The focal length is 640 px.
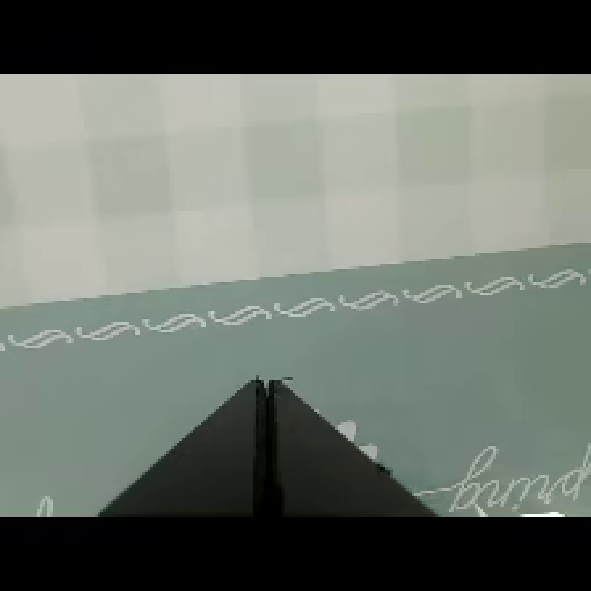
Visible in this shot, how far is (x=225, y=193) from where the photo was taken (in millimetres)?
320

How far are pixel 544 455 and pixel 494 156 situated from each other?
172 mm

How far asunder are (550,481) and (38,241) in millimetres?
312

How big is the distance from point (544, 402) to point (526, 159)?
0.135 metres

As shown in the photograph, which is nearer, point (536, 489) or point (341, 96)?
point (341, 96)

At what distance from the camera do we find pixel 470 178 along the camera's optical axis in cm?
32.9

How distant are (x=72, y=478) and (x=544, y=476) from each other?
26.6 cm

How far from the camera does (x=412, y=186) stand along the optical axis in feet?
1.073

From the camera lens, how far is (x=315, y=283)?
33.3cm

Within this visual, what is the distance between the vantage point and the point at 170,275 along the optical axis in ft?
1.066

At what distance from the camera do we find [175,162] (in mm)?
314

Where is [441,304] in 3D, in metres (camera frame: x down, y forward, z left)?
(-0.001, 0.341, -0.090)

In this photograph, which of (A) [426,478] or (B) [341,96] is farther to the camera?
(A) [426,478]

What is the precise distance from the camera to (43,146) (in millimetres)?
307

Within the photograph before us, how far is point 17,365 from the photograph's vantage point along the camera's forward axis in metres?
0.327

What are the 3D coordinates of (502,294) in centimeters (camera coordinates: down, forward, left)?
(-0.6, 34.3, -12.3)

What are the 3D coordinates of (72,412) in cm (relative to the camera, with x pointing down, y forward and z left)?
(5.7, 33.5, 10.7)

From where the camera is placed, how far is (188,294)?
32.8 centimetres

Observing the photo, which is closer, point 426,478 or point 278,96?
point 278,96

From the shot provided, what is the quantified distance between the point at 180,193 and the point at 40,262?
7.8cm

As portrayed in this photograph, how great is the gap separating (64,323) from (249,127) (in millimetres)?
136
